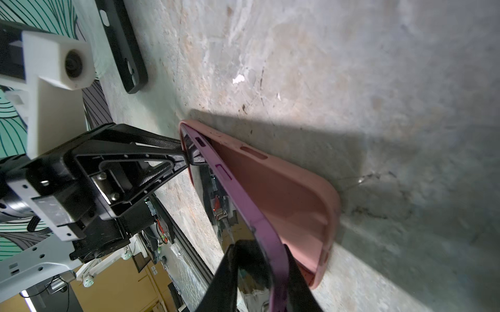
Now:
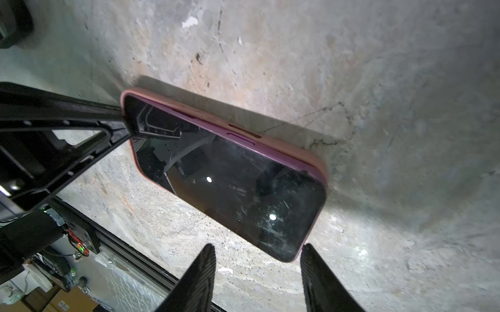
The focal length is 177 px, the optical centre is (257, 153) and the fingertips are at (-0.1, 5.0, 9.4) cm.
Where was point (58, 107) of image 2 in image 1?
[146, 142]
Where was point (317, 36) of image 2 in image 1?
[360, 96]
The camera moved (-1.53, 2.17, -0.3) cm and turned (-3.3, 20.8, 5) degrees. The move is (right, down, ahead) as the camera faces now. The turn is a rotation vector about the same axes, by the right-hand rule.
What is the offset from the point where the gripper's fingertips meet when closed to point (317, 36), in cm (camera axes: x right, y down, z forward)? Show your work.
In image 1: (360, 96)
Lens distortion: small
Without the rotation = (360, 96) rotated by (3.3, -20.8, -5) degrees = (283, 87)
Parallax in y = 87 - 36 = 51 px
Pixels from centre = 87 - 153 = -66 px
Depth = (focal length * move down - pixels from centre * move ahead) / parallax = (177 * 2.17 - (-66) * (-0.3)) / 51 = (384.09 - 19.8) / 51 = 364.29 / 51 = 7.1 cm
Right of the camera ~ 2.4 cm
Down from the camera ~ -4.5 cm
Offset = (right, down, depth) - fingertips = (2.4, -4.5, 7.1) - (-0.1, 5.0, 9.4) = (2.5, -9.5, -2.3) cm
Between the fingers? no
